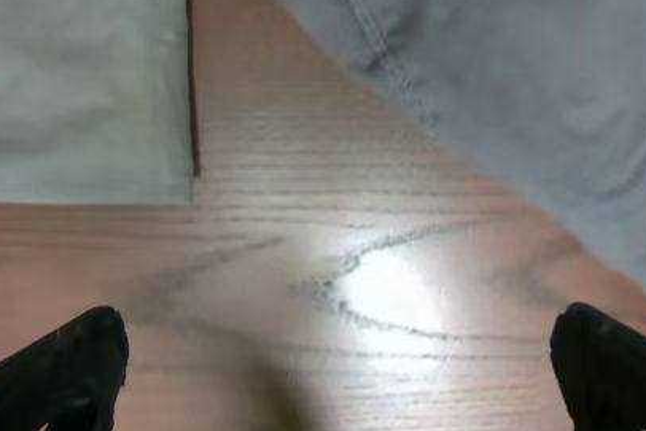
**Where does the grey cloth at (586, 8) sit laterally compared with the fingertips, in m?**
0.12 to the right

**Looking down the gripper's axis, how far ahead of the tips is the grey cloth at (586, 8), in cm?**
18

